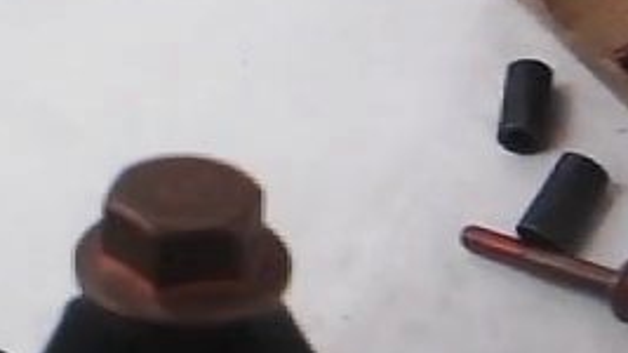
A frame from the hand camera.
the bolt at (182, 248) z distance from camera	10 cm.
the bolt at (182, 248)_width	2 cm.
